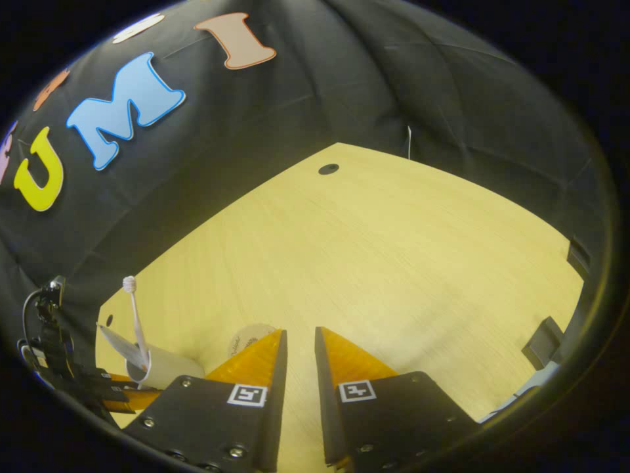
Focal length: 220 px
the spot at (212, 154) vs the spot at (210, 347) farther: The spot at (212, 154)
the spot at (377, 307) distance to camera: 23.5 cm
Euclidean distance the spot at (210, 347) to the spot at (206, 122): 57.1 cm
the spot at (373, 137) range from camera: 64.8 cm
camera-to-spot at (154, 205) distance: 49.7 cm
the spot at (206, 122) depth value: 43.5 cm
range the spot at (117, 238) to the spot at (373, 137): 93.9 cm
